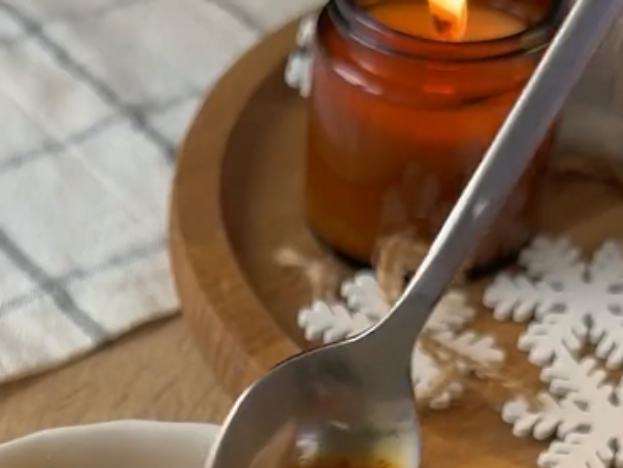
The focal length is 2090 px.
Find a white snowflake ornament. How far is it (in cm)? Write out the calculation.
Position in the image: (440, 329)
Edge pixels: (312, 302), (497, 366)
Span in the image = sqrt((497 - 312)**2 + (366 - 302)**2) = 196 px
Actual span ~ 4.6 cm
Depth = focal length * actual span / span in the image = 2090 * 4.6 / 196 = 49.1 cm
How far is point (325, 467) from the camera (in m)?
0.367
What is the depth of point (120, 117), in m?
0.589
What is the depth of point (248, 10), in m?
0.635
